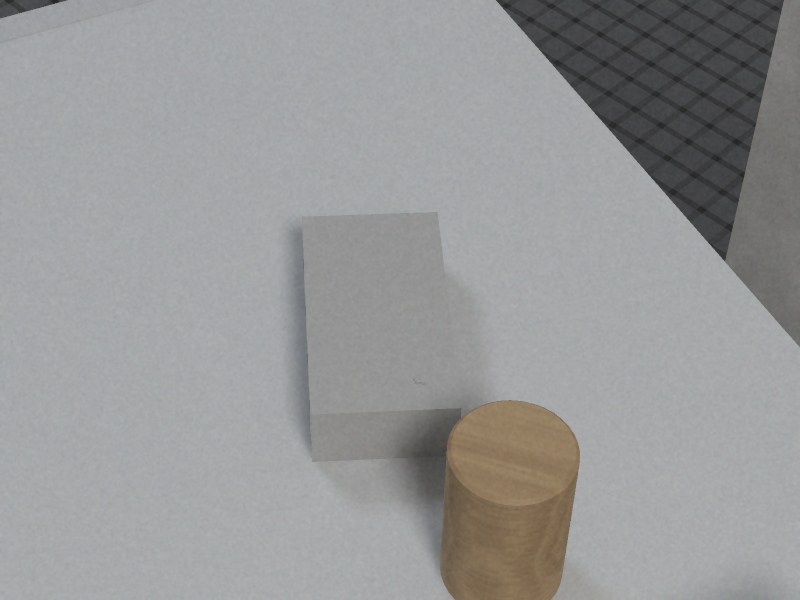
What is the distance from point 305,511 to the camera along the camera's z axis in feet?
1.112

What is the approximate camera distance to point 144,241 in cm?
39.1

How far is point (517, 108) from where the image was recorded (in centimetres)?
42.5

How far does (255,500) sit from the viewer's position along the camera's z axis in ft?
1.118

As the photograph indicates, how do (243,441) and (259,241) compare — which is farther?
(259,241)

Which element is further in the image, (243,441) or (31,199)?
(31,199)

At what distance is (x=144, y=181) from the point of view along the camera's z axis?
404 mm

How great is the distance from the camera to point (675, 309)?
0.379 m

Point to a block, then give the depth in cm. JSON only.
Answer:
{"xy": [378, 337], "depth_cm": 35.1}

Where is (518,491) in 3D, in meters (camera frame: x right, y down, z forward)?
(0.021, 0.034, 0.296)

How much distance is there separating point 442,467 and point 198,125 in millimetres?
121

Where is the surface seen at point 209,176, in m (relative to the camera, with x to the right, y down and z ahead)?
(-0.046, -0.030, 0.406)

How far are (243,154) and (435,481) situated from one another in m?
0.108

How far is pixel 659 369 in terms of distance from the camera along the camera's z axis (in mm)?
367

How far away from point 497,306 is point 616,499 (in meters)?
0.057

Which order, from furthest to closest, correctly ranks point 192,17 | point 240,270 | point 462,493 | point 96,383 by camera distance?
point 192,17, point 240,270, point 96,383, point 462,493

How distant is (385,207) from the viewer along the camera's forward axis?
400mm
